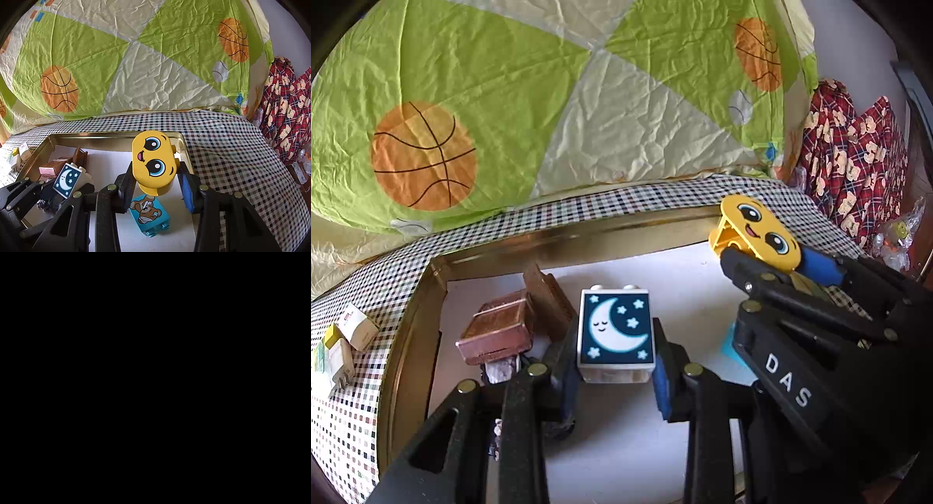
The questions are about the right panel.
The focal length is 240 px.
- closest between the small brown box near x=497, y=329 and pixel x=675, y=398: pixel x=675, y=398
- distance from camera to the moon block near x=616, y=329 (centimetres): 9.5
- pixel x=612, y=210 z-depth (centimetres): 30.0
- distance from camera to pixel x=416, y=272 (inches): 9.0
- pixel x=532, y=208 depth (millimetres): 321
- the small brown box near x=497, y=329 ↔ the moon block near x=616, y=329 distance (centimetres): 6.4
